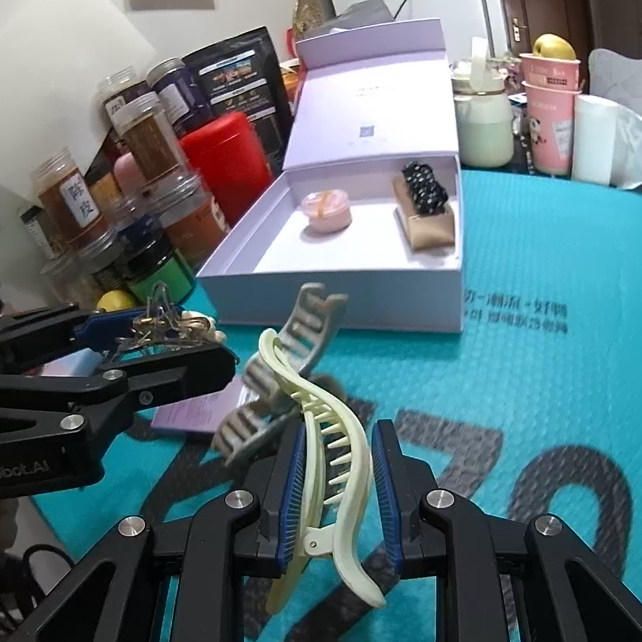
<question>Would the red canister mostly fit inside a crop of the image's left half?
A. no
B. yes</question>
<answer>B</answer>
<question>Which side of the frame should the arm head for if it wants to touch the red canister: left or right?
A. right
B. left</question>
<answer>B</answer>
